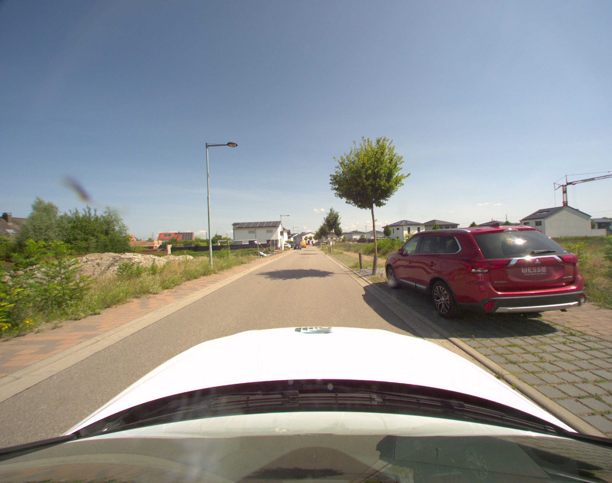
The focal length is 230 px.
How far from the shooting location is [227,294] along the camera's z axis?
6.73 m

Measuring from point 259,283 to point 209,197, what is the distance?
19.2 feet

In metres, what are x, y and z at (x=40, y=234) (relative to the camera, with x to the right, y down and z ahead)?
(-34.59, -0.73, 29.35)

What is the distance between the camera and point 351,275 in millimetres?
9852

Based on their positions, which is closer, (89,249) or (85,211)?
(89,249)

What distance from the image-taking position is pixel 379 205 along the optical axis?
10.2 meters

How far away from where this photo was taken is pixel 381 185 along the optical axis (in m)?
9.65

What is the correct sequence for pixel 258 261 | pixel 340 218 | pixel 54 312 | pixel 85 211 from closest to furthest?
pixel 54 312 → pixel 258 261 → pixel 340 218 → pixel 85 211

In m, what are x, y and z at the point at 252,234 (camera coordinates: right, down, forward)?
(-14.39, -1.45, 57.47)

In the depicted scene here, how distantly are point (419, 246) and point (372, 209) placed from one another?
538 centimetres

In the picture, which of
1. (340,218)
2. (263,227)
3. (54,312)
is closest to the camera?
(54,312)

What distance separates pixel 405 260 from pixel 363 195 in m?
5.25

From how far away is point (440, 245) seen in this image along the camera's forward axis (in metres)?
4.50

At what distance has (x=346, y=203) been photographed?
11.1 meters

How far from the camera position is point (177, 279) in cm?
807

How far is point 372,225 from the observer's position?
10.3m

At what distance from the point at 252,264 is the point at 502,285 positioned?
14336 millimetres

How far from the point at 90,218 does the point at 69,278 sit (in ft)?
139

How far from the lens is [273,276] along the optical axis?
1004 centimetres

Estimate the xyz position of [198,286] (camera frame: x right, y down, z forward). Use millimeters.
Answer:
(-3909, 1595, 8010)

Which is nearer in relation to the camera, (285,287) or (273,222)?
(285,287)

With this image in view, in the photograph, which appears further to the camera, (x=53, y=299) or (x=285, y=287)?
(x=285, y=287)

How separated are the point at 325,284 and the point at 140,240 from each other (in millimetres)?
80585
